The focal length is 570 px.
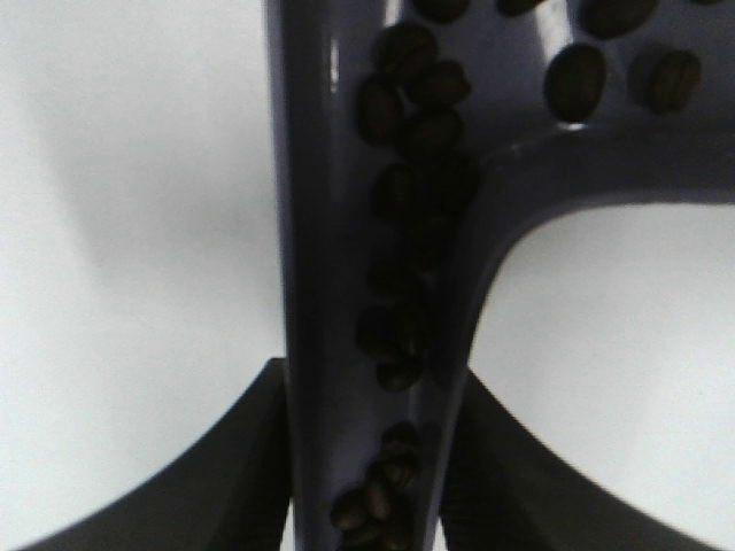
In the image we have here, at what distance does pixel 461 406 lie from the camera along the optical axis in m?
0.10

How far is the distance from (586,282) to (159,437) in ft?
0.46

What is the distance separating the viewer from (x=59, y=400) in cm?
18.1

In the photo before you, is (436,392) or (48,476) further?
(48,476)

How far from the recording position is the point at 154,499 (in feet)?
0.22

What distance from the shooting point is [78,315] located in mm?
162

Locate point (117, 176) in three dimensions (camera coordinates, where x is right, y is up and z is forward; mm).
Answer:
(-59, 18, 136)

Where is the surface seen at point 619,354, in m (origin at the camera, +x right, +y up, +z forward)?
(0.070, -0.029, 0.157)

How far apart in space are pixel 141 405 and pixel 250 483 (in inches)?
4.73

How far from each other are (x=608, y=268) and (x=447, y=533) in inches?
2.96

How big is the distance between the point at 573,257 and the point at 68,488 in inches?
7.47

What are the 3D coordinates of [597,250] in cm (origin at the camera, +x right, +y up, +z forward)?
(5.7, 0.0, 13.9)

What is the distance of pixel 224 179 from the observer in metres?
0.14

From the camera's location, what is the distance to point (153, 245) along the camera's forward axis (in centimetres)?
14.7

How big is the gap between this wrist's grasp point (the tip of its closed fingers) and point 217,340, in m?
0.06

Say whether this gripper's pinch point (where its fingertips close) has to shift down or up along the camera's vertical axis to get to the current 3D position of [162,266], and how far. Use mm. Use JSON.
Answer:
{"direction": "up", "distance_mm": 27}

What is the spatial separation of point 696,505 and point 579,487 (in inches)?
5.91

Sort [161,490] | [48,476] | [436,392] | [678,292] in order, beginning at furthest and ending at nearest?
[48,476] → [678,292] → [436,392] → [161,490]

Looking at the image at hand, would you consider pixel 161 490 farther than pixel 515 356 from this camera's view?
No

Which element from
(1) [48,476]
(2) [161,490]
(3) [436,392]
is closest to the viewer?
(2) [161,490]

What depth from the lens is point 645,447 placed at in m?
0.18

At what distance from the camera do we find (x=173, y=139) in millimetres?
130

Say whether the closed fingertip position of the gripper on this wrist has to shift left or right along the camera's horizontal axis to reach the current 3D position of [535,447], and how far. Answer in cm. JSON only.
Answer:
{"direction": "right", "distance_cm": 2.5}

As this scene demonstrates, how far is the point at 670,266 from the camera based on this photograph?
14.0cm

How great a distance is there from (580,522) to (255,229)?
3.92 inches

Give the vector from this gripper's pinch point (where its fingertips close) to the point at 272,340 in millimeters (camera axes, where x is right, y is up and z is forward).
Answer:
(-26, 6, 41)

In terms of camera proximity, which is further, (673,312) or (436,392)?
(673,312)
